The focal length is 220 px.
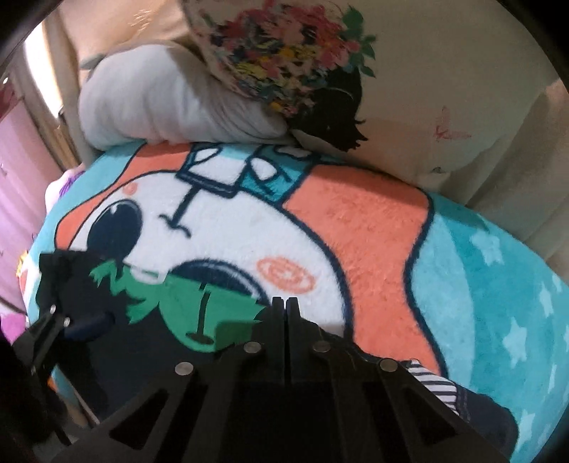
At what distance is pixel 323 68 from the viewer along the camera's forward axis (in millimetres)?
113

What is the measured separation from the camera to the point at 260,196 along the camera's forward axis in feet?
0.669

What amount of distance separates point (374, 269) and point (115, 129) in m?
0.398

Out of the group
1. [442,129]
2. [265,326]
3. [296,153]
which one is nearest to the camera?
[265,326]

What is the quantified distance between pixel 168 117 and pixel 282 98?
151mm

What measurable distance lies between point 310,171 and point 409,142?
0.104 meters

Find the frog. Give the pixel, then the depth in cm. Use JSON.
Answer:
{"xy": [199, 303], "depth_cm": 14.3}

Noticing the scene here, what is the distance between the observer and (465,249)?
0.159 metres

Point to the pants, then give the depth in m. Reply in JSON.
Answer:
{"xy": [149, 342], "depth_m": 0.127}

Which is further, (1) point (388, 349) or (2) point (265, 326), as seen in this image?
(1) point (388, 349)

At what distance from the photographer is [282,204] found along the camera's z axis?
0.197 meters

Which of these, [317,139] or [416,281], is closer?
[416,281]

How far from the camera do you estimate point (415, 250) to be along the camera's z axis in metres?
0.164

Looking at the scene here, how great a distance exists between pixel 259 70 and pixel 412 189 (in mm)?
188

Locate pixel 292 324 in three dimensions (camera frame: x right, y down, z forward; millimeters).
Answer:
(6, 36, 96)

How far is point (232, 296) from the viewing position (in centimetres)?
15.1

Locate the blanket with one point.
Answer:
[498,306]

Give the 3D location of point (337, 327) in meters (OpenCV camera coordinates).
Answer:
(0.039, 0.057, 0.140)

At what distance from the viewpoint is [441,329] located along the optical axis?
129mm

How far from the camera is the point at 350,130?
6.33 inches
